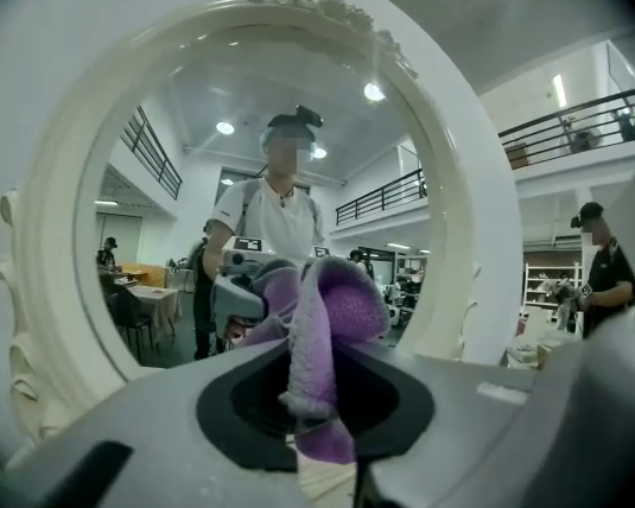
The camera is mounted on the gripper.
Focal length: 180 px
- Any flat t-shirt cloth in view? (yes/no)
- No.
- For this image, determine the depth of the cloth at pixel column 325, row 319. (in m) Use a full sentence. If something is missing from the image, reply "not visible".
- The camera is separated from the cloth at pixel column 325, row 319 by 0.09 m.
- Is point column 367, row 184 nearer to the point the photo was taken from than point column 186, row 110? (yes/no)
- No.
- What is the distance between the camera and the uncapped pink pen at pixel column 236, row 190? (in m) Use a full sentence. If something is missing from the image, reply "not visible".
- not visible
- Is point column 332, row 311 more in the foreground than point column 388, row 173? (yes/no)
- Yes.
